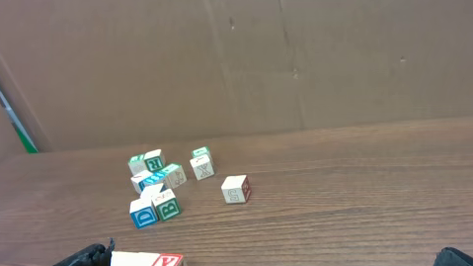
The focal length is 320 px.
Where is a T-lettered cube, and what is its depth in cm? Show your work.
Position in the image: (236, 186)
Opposite edges: (222, 190), (250, 188)
Size in pixels = √((250 - 222)² + (190 - 188)²) = 28 px
True size ≈ 4.0 cm
Distance = focal length · true size / size in pixels = 320 · 4.0 / 28 = 45.7 cm
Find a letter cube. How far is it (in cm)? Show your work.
Position in the image: (166, 202)
Opposite edges: (160, 192), (172, 216)
Size in pixels = √((172 - 160)² + (216 - 192)²) = 27 px
True size ≈ 3.9 cm
Distance = focal length · true size / size in pixels = 320 · 3.9 / 27 = 46.2 cm
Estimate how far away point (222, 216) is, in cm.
44.7
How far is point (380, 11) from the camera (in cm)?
51.8
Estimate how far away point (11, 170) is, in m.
0.823
